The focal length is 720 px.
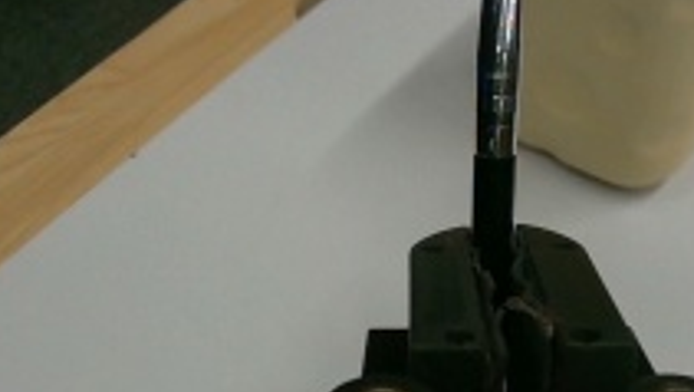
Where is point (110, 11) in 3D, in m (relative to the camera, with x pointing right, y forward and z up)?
(-0.487, 1.595, 0.379)

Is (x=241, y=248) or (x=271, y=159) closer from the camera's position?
(x=241, y=248)

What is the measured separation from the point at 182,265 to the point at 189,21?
19.3cm

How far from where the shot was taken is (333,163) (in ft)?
1.041

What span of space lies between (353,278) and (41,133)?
0.698 ft

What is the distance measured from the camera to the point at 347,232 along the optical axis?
0.292 meters

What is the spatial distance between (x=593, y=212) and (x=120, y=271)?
0.632ft

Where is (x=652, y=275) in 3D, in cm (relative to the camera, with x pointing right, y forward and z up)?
(11.3, 25.2, -2.9)

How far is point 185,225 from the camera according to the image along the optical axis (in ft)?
1.017

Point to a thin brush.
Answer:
[501, 54]

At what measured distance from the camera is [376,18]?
37.7cm

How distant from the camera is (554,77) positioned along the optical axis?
25.3 centimetres

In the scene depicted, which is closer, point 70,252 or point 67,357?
point 67,357

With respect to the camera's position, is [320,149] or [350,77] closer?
[320,149]

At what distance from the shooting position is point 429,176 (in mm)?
302

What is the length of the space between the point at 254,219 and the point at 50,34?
1.433 m

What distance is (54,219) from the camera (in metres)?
0.357

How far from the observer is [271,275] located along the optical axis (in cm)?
28.5
